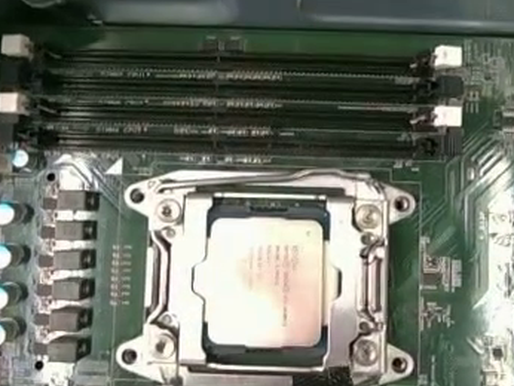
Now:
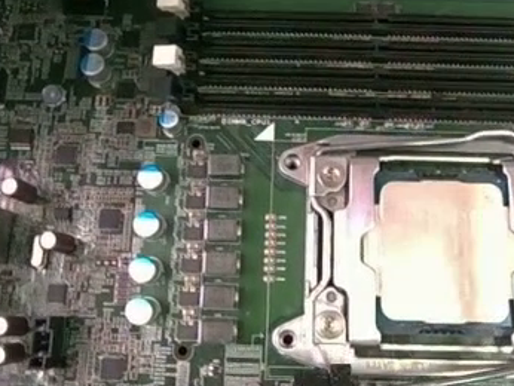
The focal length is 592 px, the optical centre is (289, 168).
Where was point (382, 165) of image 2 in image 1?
[216, 201]
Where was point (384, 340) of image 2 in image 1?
[210, 360]
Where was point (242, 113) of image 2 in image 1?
[93, 148]
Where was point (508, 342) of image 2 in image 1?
[320, 363]
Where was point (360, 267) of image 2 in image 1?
[190, 296]
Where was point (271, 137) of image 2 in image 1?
[119, 171]
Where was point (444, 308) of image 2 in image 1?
[264, 333]
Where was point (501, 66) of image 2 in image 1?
[338, 101]
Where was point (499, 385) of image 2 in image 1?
out of view
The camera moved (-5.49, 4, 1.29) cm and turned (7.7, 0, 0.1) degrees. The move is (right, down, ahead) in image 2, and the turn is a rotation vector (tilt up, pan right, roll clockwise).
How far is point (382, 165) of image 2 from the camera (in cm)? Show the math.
Match in image 1: (216, 201)
Lens distortion: small
Without the rotation = (216, 201) rotated by (-7.7, 0, -0.1) degrees = (215, 282)
Disparity in x = 215 - 382 = -167 px
Pixels from centre = 215 - 289 = -74 px
Depth = (focal length * move right - pixels from centre * move ahead) / disparity = (592 * (-5.49) - (-74) * 1.29) / (-167) = (-3250.08 - (-95.46)) / (-167) = -3154.62 / (-167) = 18.9 cm
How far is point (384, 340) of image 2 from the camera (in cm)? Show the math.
Match in image 1: (210, 360)
Lens distortion: small
Without the rotation = (210, 360) rotated by (-7.7, 0, -0.1) degrees = (206, 453)
Disparity in x = 206 - 384 = -178 px
Pixels from centre = 206 - 289 = -83 px
Depth = (focal length * move right - pixels from centre * move ahead) / disparity = (592 * (-5.49) - (-83) * 1.29) / (-178) = (-3250.08 - (-107.07)) / (-178) = -3143.01 / (-178) = 17.7 cm
